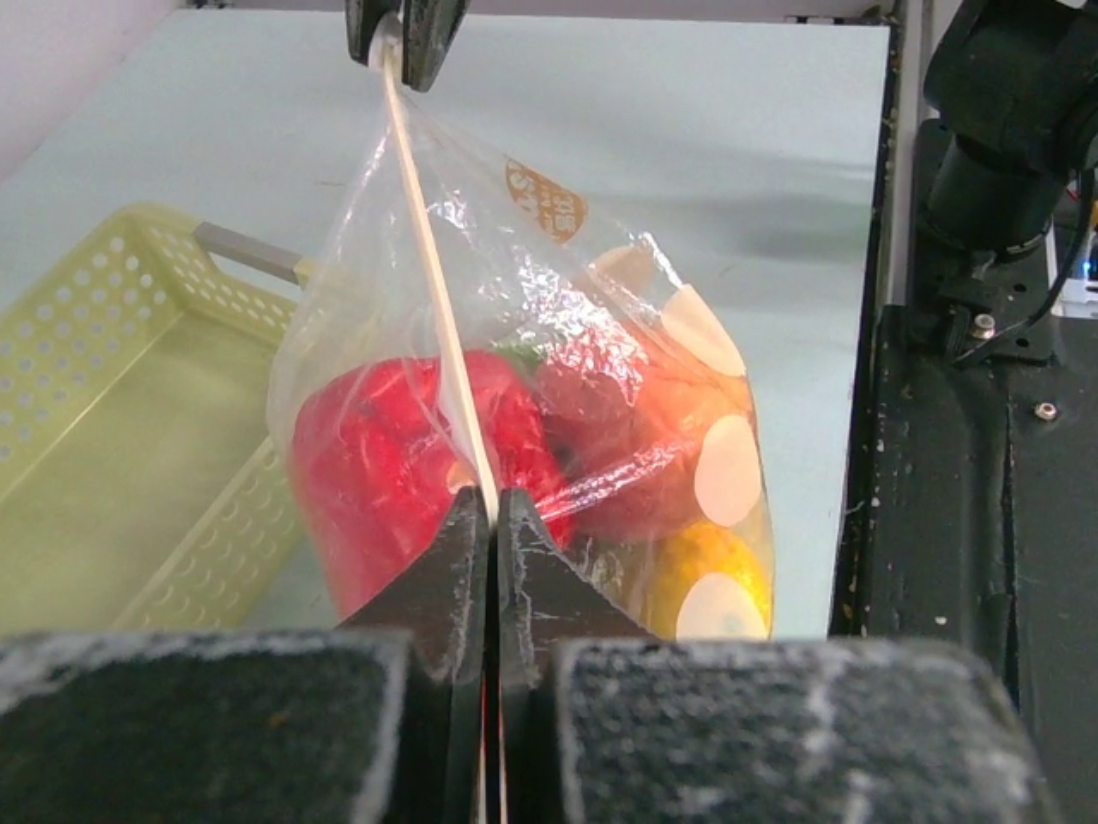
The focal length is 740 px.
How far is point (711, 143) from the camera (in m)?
0.536
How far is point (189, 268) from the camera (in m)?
0.468
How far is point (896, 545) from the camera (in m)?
0.351
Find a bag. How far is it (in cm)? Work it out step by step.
Pixel: (604, 361)
Endpoints: (278, 354), (747, 382)
Apparent span = √((747 - 278)² + (382 - 354)²) = 470 px
Physical span ≈ 12.7 cm
Distance = focal length · physical span / apparent span = 740 · 12.7 / 470 = 20.0 cm
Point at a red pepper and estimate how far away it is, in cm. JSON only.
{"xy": [376, 471], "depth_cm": 16.8}
